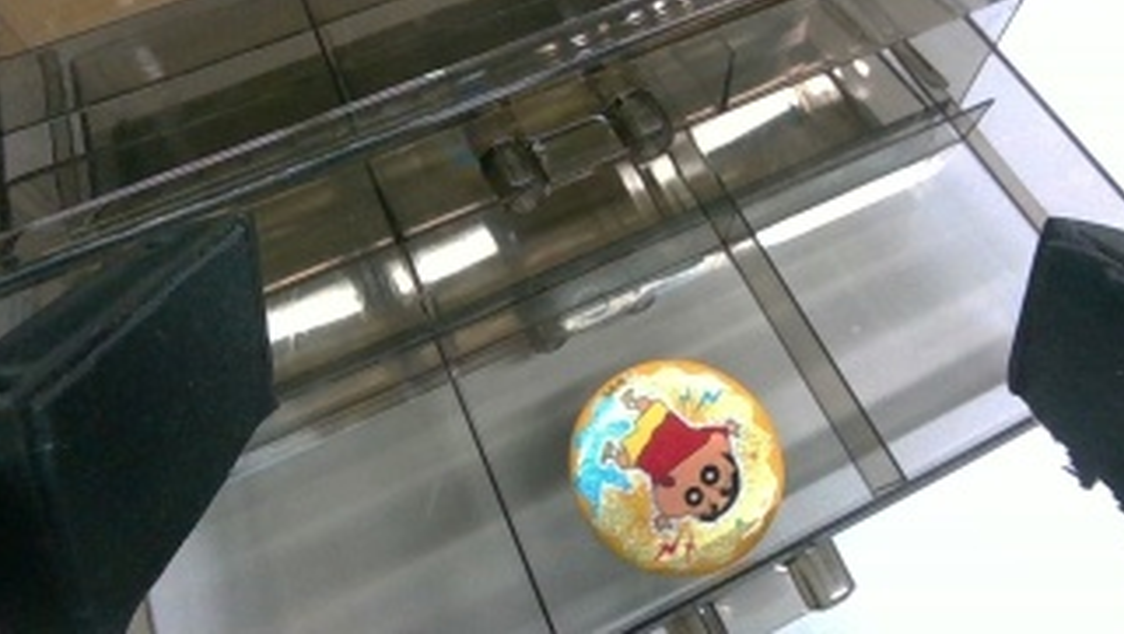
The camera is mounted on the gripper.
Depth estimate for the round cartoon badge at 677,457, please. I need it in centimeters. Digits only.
15.6
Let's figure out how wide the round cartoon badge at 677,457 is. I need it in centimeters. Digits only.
4.3
